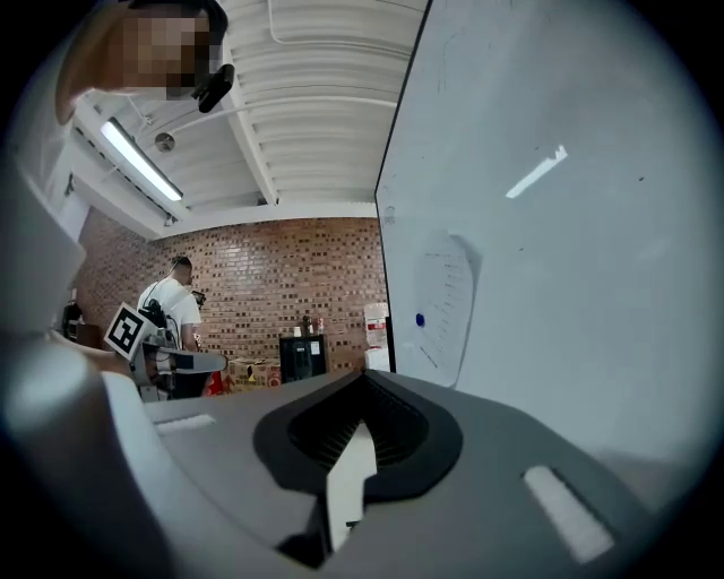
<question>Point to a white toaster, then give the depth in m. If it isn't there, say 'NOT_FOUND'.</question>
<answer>NOT_FOUND</answer>
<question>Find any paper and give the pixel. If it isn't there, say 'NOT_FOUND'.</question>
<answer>[445, 300]</answer>
